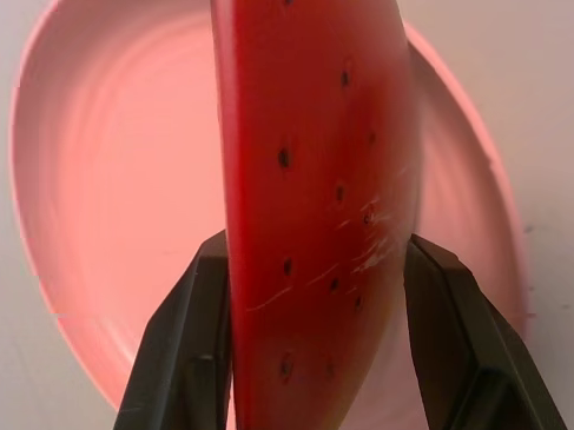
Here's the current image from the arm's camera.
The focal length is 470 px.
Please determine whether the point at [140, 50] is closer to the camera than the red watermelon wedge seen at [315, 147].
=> no
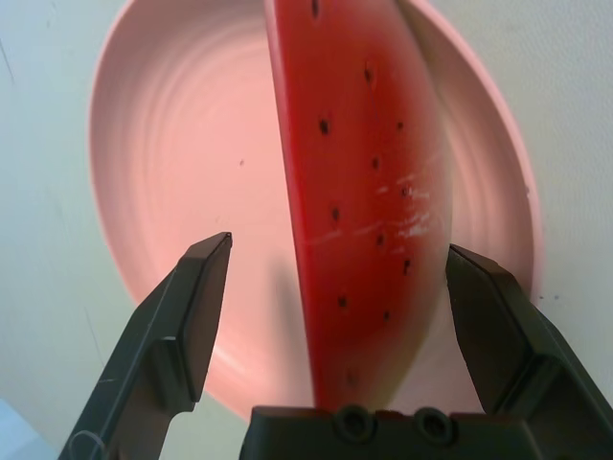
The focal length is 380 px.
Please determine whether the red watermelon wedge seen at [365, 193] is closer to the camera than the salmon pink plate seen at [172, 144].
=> yes
